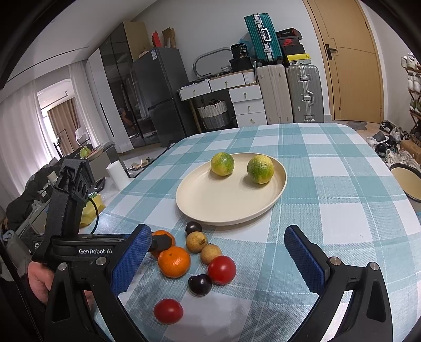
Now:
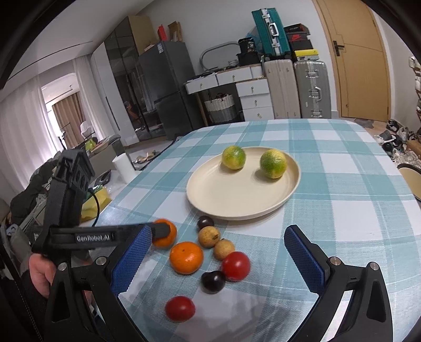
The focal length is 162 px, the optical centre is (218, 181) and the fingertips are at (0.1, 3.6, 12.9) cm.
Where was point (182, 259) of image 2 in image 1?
[169, 263]
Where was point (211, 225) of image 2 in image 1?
[198, 231]
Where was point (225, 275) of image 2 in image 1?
[211, 278]
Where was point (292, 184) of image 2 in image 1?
[279, 189]
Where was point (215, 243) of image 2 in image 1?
[202, 248]
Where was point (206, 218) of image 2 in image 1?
[194, 224]
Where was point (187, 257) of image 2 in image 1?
[174, 261]
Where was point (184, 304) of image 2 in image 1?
[172, 307]
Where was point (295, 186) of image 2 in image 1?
[281, 191]
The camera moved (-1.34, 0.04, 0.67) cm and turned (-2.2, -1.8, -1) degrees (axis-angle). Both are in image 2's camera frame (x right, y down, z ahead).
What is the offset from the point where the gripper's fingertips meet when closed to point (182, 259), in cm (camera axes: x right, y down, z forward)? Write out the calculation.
Match in image 1: (169, 263)
Lens distortion: too large to triangulate
Depth by eye ≈ 18.6 cm
Right of the camera ≈ -4.5 cm
Down from the camera ≈ 9.8 cm
From the fingertips = (right, down, depth) − fingertips = (-4.5, 9.8, 18.6) − (0.1, 3.6, 12.9) = (-4.6, 6.2, 5.7) cm
If I closed now, would that point be between the fingertips? no
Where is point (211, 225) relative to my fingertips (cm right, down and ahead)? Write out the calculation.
Match in image 1: (198, 231)
Lens distortion: small
Corrected for the turn = (198, 231) rotated by (2.2, 1.8, 1) degrees = (203, 224)
Parallax in x = 203 − 211 = -8 px, too small to triangulate
Depth by eye ≈ 24.9 cm
Right of the camera ≈ -1.0 cm
Down from the camera ≈ 6.9 cm
From the fingertips = (right, down, depth) − fingertips = (-1.0, 6.9, 24.9) − (0.1, 3.6, 12.9) = (-1.1, 3.3, 12.0) cm
If I closed now, would that point be between the fingertips? no
